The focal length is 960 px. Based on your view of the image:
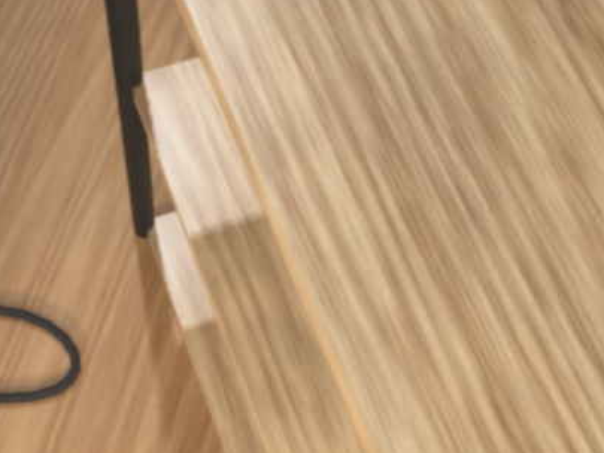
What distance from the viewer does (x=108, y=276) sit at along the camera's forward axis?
0.630 m

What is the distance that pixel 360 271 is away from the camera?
0.870 feet

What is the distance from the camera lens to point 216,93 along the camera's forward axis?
29.5 cm

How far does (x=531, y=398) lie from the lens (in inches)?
10.02

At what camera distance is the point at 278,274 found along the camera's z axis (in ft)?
1.465

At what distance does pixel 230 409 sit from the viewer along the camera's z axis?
589 millimetres

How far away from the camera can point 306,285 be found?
0.262 meters
